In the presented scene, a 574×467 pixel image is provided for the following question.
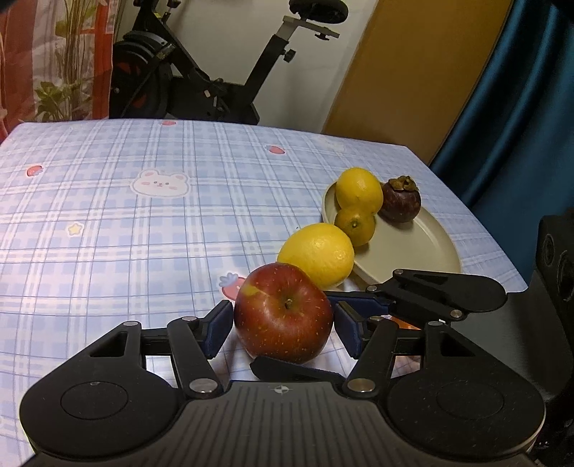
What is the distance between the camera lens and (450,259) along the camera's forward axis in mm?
301

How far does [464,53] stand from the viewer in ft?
1.363

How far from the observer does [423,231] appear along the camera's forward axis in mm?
342

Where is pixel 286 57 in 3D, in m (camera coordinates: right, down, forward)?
(0.013, -0.651, 0.776)

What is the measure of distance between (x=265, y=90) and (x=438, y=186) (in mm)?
957

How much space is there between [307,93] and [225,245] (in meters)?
1.154

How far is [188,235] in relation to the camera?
0.234m

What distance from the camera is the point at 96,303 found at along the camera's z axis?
16.3 centimetres

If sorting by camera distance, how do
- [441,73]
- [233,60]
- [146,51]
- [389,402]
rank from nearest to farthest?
[389,402] → [441,73] → [146,51] → [233,60]

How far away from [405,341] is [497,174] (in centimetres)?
64.4

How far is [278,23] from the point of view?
885mm

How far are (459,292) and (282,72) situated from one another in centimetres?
123.9

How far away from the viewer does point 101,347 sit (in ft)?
0.231

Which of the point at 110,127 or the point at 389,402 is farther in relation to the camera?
the point at 110,127

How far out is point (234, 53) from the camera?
100.2cm

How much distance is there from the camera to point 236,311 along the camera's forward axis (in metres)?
0.153

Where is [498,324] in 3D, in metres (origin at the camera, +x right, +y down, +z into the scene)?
(0.117, 0.044, 0.106)

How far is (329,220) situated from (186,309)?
172 millimetres

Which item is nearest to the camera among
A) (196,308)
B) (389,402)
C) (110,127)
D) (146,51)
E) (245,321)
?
(389,402)

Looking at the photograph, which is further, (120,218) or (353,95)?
(353,95)

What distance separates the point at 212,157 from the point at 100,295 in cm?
22.7

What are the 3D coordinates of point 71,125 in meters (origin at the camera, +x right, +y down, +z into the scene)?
(-0.342, -0.192, 0.303)

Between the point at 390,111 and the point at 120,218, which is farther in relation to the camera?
the point at 390,111
